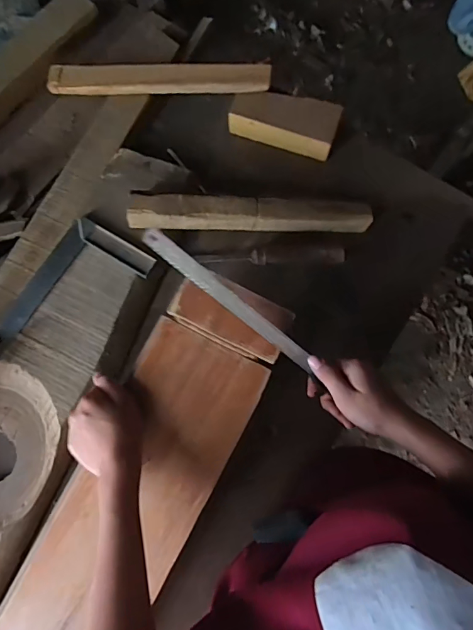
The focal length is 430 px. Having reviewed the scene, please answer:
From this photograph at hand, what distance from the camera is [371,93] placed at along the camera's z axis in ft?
5.00

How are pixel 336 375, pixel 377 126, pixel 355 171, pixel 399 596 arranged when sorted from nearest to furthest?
pixel 399 596 → pixel 336 375 → pixel 355 171 → pixel 377 126

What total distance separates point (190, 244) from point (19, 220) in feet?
0.75

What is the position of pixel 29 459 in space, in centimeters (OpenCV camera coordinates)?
(-23.9, 16.7, 49.6)

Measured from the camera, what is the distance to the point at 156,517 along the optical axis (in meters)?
0.43

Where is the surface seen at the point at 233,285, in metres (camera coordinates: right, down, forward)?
(-0.004, -0.031, 0.453)

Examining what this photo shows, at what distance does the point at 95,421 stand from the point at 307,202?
35.8cm

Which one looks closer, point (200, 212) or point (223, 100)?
point (200, 212)

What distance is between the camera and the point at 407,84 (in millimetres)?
1506

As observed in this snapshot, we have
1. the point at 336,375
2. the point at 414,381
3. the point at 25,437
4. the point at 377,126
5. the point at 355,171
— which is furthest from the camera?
the point at 377,126

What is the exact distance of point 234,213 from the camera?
20.97 inches

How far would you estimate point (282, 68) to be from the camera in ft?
5.31

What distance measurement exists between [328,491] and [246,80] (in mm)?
537

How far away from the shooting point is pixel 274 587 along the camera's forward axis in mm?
298

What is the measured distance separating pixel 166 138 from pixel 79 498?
483 mm

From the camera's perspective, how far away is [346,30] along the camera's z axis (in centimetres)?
172.3

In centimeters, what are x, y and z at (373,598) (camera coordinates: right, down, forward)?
(6.6, 13.8, 20.9)

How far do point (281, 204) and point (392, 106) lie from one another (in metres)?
1.27

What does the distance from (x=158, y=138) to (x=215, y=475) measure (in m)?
0.46

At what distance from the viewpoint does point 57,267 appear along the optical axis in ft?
1.77

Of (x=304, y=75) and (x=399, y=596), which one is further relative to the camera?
(x=304, y=75)

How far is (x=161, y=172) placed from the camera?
576mm

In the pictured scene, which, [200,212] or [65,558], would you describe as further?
[200,212]
